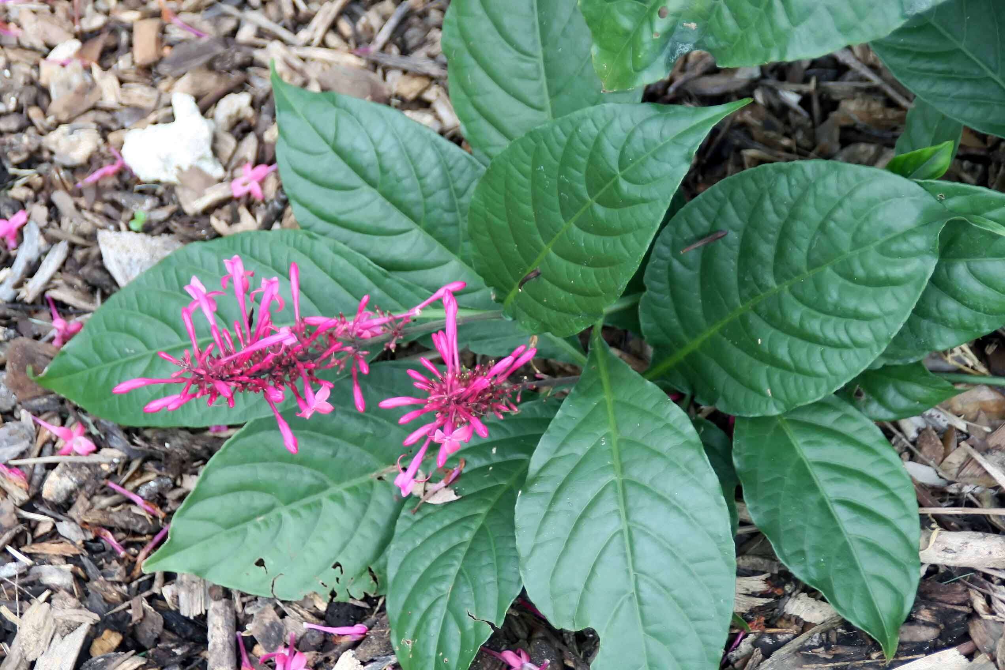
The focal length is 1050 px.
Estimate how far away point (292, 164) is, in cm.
40.4
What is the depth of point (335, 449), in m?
0.405
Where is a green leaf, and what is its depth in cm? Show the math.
Position in the image: (162, 324)
Edges: (44, 385), (364, 258)
Apparent size = √((364 − 44)² + (385 − 258)²) = 344 px
Real size ≈ 12.9 cm
Depth = focal length × real size ÷ apparent size = 1050 × 12.9 ÷ 344 = 39.4 cm
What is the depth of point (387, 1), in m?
0.498
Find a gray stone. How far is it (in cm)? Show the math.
Position in the image: (133, 252)
Edges: (102, 256), (181, 246)
Apparent size = √((181 − 102)² + (256 − 246)²) = 80 px
Real size ≈ 3.6 cm
Depth = focal length × real size ÷ apparent size = 1050 × 3.6 ÷ 80 = 47.2 cm
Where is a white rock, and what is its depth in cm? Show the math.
Position in the image: (173, 145)
Edges: (126, 164), (212, 130)
Apparent size = √((212 − 126)² + (164 − 130)²) = 92 px
Real size ≈ 4.3 cm
Depth = focal length × real size ÷ apparent size = 1050 × 4.3 ÷ 92 = 49.1 cm
